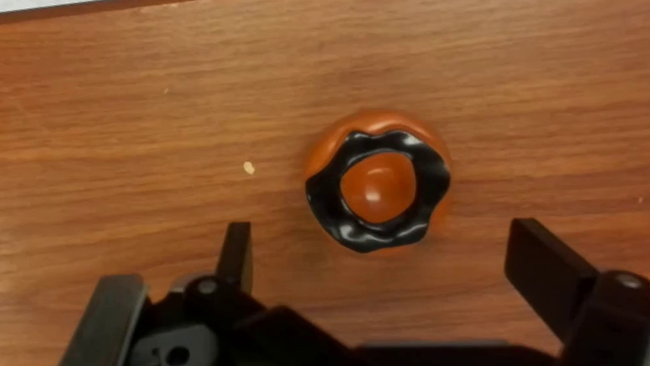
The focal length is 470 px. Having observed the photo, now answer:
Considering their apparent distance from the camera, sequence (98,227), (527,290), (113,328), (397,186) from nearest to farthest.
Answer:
(113,328), (527,290), (397,186), (98,227)

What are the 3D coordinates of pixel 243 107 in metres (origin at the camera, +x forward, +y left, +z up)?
(0.202, 0.035, 0.033)

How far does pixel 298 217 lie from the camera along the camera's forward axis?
213 millimetres

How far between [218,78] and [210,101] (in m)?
0.010

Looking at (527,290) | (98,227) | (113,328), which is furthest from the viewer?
(98,227)

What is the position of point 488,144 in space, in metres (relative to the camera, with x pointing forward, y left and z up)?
(0.208, -0.070, 0.016)

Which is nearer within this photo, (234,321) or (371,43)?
(234,321)

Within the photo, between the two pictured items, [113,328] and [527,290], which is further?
[527,290]

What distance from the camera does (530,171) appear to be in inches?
8.31

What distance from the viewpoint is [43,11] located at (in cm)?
19.7

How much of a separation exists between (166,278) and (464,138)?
14.8cm

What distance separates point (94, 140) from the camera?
0.666 feet

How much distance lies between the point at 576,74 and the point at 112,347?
19.9cm

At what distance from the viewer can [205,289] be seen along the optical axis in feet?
0.363

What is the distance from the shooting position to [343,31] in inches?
7.74

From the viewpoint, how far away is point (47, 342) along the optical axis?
0.220 metres

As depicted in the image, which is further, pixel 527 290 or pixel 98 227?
pixel 98 227

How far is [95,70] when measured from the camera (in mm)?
197

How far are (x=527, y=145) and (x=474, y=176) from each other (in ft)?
0.083

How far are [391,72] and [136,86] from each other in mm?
108

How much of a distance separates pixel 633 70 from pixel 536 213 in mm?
69

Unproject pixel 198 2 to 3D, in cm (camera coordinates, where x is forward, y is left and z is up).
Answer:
(19.3, 5.2, 7.4)

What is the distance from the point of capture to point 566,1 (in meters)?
0.197
